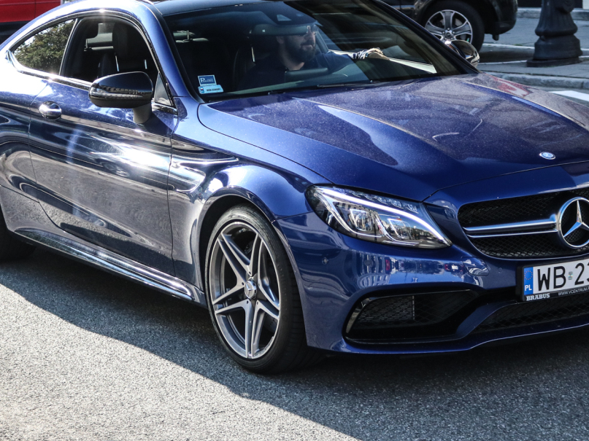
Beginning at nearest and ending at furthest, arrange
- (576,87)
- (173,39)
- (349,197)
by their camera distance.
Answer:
1. (349,197)
2. (173,39)
3. (576,87)

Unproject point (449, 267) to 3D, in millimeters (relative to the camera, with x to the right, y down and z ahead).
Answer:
(552, 166, 4529)

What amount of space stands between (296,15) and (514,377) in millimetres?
2135

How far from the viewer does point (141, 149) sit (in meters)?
5.56

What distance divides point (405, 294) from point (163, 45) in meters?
1.86

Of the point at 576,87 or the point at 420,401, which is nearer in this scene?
the point at 420,401

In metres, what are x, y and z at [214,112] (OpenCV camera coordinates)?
(-0.34, -0.45, 5.35)

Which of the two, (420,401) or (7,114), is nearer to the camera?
(420,401)

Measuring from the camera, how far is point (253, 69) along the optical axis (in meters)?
5.72

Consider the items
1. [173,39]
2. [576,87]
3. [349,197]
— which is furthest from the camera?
[576,87]

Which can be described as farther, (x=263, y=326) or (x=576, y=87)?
(x=576, y=87)

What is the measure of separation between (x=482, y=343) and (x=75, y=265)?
319 cm

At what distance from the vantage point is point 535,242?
4661 millimetres

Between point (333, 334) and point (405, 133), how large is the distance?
845mm

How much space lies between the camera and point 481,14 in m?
15.8

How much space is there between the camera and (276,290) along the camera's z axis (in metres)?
4.92

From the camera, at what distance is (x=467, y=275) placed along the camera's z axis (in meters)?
4.54

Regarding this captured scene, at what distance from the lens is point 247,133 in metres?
5.10

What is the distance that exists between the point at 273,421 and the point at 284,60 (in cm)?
188

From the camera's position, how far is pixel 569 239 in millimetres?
4690

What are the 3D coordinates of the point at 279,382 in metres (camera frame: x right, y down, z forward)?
(-0.06, 0.63, 5.01)

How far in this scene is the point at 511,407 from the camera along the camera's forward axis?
4.57 meters

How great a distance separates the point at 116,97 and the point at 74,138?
1.98 ft
